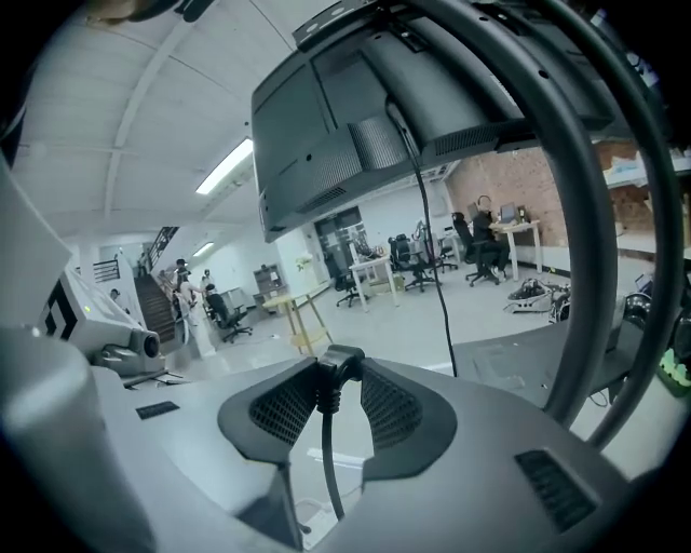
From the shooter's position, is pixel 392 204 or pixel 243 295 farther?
pixel 392 204

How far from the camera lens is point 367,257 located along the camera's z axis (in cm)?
256.3

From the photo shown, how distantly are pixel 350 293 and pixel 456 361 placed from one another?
3191mm

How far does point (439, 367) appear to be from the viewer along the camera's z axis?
977 millimetres

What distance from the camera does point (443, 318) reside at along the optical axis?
5.312 ft

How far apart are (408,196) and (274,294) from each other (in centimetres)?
489.2

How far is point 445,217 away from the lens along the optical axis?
4.642 m

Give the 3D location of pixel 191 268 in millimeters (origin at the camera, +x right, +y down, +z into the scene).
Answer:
(-5166, -358, 4476)

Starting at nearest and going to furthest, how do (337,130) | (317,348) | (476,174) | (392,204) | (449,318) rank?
1. (337,130)
2. (449,318)
3. (317,348)
4. (476,174)
5. (392,204)

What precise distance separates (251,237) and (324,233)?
7.162 feet

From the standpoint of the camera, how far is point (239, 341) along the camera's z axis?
2.694 metres

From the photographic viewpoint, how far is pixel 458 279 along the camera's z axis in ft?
8.824

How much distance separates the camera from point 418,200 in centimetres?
462.6

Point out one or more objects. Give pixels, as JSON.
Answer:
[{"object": "cable", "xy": [327, 455]}]

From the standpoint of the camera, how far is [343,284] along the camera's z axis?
315.6cm

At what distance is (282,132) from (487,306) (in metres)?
2.224

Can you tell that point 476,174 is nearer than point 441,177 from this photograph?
Yes

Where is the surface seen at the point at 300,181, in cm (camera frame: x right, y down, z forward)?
(-7.4, -17.4, 26.5)
